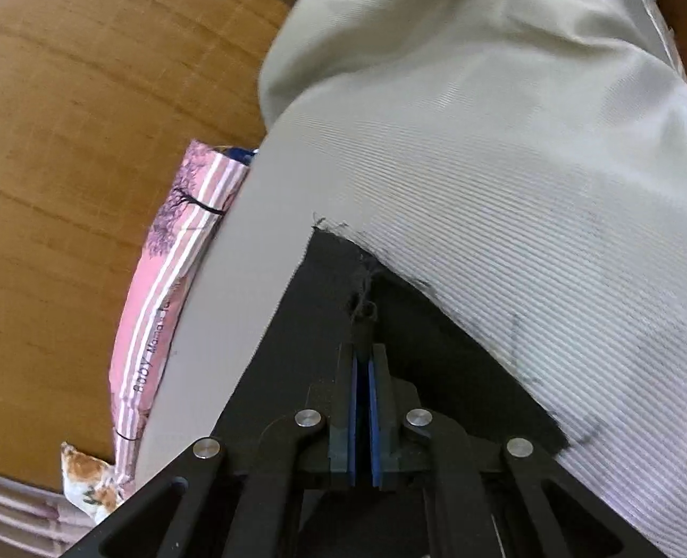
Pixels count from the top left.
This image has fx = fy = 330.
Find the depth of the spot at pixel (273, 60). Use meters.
approximately 0.426 m
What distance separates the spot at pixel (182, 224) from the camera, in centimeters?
approximately 46.1 cm
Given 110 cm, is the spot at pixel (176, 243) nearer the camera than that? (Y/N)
Y
